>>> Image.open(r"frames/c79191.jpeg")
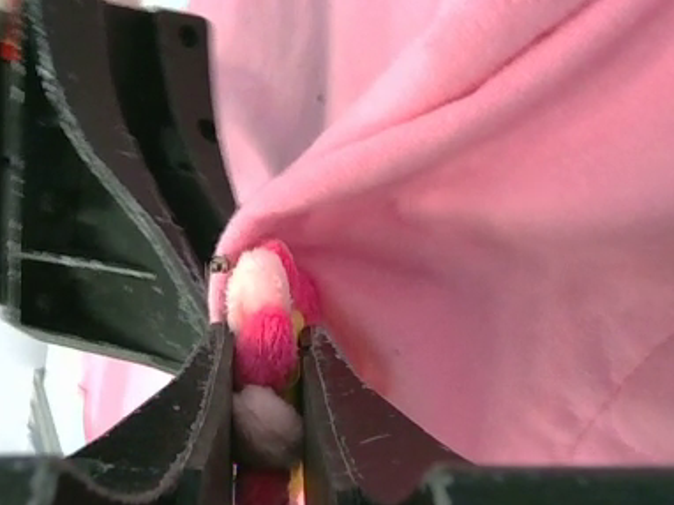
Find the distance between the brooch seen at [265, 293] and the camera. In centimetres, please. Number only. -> 13.5
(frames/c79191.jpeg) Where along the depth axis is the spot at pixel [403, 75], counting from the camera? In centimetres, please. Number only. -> 17.9
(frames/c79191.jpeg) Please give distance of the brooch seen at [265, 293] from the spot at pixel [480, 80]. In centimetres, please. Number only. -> 8.0
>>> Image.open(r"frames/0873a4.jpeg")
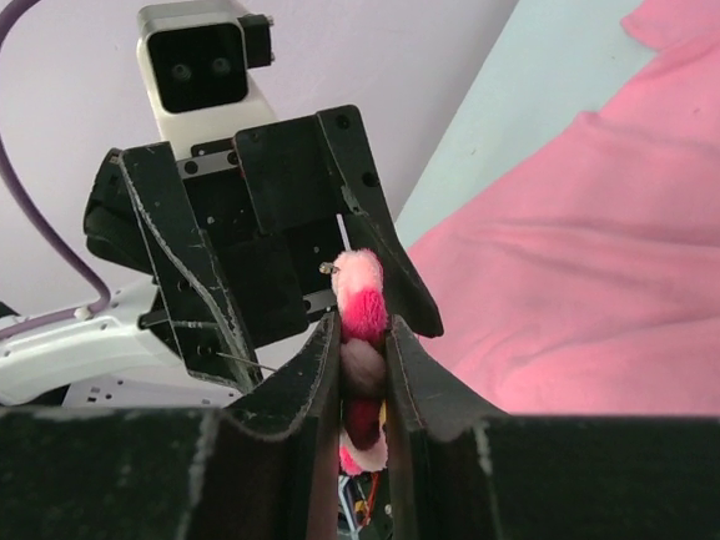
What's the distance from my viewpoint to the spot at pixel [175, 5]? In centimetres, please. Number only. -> 22.5
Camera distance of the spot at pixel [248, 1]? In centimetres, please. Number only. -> 63.7
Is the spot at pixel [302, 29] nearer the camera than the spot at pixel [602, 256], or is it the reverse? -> spot at pixel [602, 256]
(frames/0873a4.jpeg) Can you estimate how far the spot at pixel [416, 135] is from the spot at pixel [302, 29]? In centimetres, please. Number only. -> 23.0
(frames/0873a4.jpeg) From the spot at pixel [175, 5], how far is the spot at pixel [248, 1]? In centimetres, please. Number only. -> 47.5
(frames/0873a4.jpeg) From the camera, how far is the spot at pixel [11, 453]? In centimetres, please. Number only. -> 3.3
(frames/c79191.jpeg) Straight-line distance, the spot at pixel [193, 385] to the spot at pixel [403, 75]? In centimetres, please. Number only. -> 10.7
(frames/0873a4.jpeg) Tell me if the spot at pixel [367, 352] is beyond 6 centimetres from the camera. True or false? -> True.
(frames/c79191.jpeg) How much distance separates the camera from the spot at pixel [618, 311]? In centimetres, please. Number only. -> 14.7
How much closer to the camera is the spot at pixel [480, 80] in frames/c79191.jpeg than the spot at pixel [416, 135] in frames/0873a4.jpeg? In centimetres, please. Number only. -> 60.0
